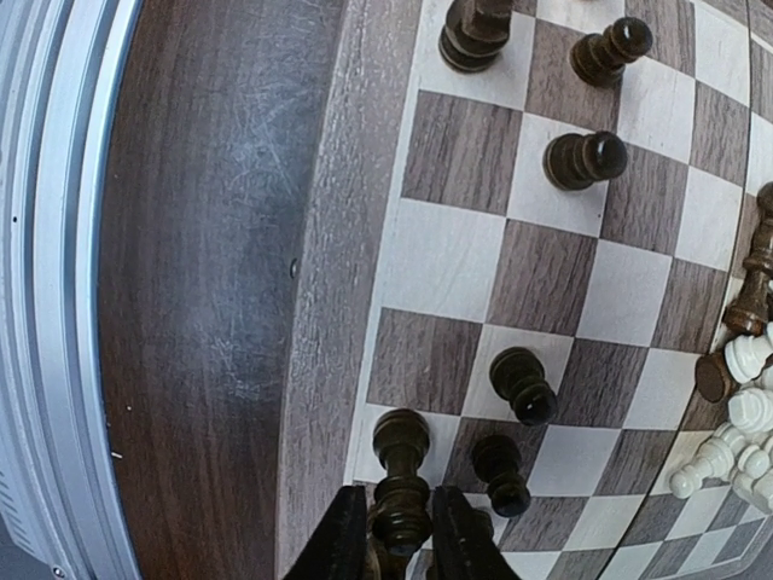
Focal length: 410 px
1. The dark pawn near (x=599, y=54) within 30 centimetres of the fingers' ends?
yes
